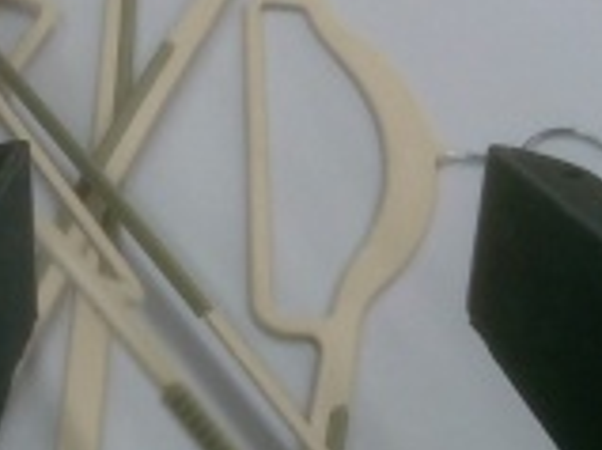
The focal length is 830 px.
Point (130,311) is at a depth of 26.2 cm.
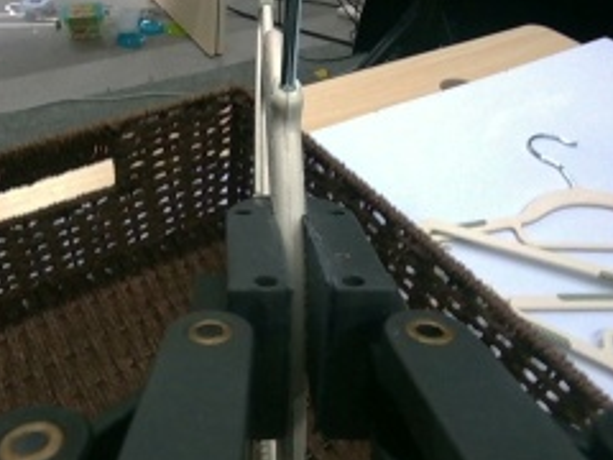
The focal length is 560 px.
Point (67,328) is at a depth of 33.6 cm.
